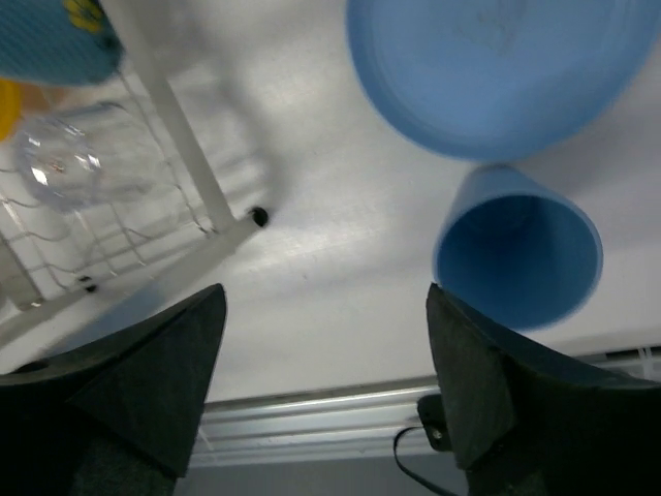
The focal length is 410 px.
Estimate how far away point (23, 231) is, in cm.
48.7
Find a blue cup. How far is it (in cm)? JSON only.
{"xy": [520, 253], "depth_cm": 30.4}
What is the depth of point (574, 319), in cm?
35.7
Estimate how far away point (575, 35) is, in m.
0.27
